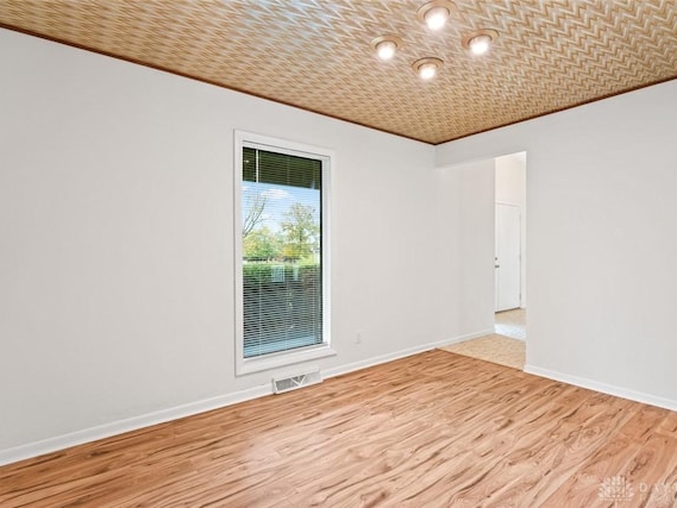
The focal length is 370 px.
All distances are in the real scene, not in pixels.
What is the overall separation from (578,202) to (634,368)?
58.4 inches

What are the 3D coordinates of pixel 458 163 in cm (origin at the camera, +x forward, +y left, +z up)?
(441, -145, 109)

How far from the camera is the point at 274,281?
340 cm

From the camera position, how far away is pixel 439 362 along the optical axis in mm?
4075

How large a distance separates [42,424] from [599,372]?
4237 millimetres

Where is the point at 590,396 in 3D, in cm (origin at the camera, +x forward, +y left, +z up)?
(306, -214, -121)

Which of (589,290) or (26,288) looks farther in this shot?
(589,290)

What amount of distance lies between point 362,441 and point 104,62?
121 inches

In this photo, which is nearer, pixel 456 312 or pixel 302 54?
pixel 302 54

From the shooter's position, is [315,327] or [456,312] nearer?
[315,327]

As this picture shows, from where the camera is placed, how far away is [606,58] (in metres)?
2.50

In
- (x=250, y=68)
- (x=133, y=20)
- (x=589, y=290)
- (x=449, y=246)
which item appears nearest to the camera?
(x=133, y=20)

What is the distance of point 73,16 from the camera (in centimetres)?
214

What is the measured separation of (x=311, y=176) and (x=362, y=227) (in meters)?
0.76

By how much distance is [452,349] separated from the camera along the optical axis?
4574mm

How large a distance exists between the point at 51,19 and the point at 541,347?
179 inches

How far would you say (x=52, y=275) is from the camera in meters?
2.38

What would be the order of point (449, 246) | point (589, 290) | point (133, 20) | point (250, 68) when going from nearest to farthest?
point (133, 20), point (250, 68), point (589, 290), point (449, 246)

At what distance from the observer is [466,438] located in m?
2.44

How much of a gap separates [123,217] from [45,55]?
107 centimetres

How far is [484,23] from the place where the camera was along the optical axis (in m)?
2.12

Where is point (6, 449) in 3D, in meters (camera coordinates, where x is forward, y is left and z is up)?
(2.25, 1.96, -1.16)

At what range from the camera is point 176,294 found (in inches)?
111
